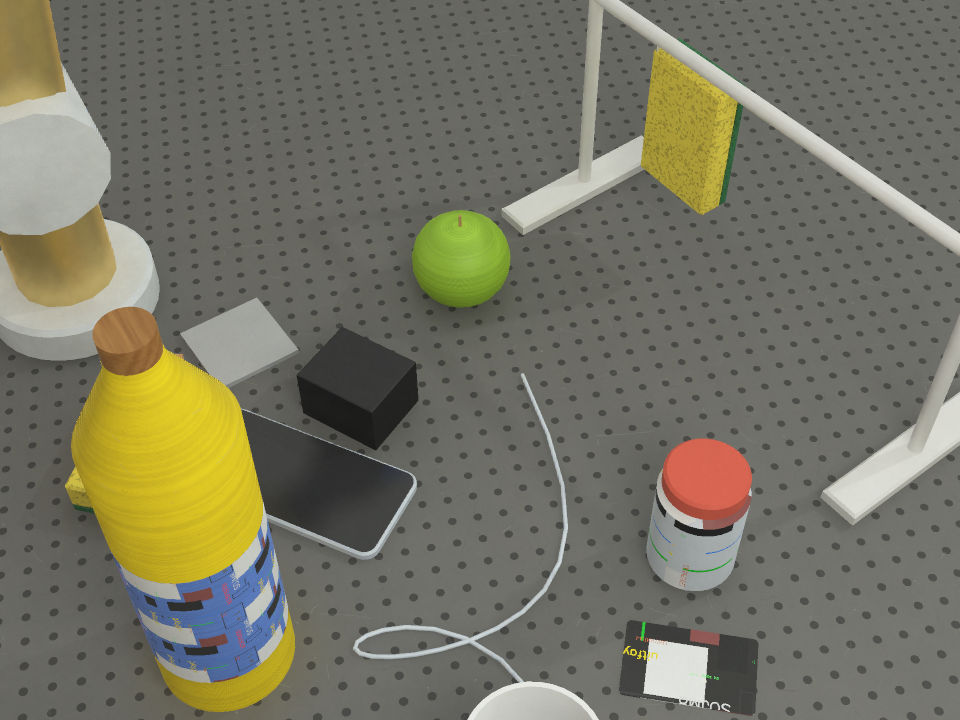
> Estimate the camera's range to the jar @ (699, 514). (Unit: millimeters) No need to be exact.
Approx. 800 mm.
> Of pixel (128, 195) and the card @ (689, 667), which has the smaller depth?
The card @ (689, 667).
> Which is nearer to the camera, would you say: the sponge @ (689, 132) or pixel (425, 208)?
The sponge @ (689, 132).
